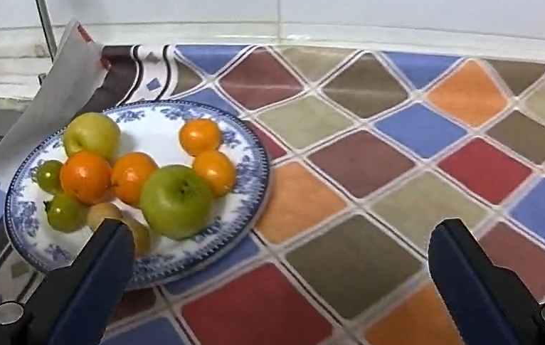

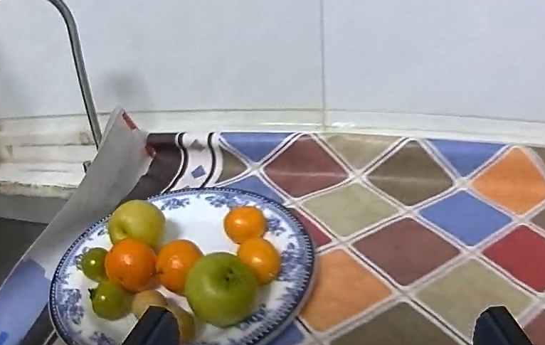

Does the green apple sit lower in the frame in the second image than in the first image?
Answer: yes
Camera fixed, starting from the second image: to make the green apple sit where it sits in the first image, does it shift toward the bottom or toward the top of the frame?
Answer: toward the top
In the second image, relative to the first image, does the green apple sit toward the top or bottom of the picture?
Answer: bottom
